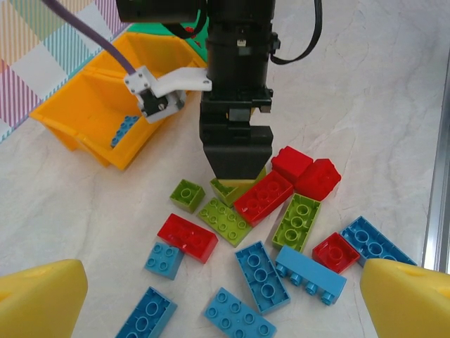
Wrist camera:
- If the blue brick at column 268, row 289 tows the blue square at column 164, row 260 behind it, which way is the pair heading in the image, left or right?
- right
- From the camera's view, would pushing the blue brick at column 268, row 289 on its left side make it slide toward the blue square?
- no
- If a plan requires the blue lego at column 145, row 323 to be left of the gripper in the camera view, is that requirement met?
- yes
